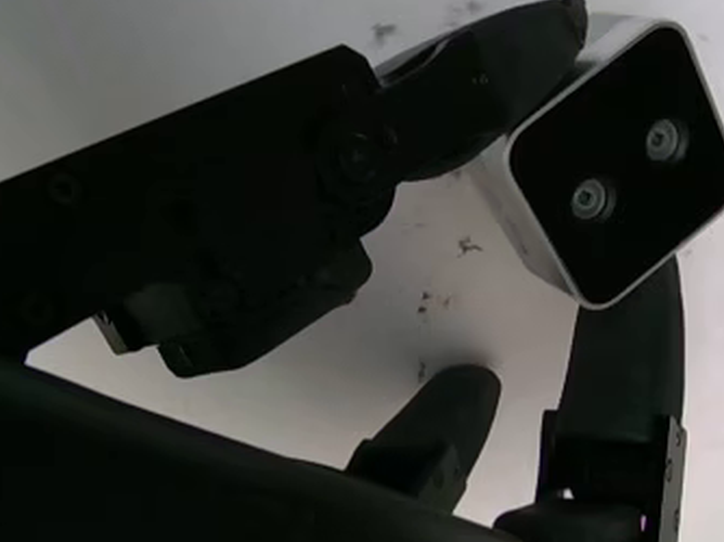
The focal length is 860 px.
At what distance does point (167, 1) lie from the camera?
17.1cm

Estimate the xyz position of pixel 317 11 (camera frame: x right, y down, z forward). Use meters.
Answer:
(-0.008, -0.051, 0.174)

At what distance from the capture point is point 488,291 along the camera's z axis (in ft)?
0.732

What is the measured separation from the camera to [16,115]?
0.600ft

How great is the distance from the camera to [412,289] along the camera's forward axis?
22.1 centimetres

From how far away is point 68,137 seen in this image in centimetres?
18.6

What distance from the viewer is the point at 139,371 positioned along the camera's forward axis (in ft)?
0.714

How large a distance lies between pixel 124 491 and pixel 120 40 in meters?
0.133

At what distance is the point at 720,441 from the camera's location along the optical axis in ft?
0.816

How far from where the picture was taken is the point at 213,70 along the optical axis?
179mm

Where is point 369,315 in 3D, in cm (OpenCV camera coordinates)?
(0.2, 1.2, 22.5)

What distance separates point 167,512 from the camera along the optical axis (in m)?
0.062

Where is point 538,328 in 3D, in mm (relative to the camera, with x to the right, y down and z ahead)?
(49, 16, 233)
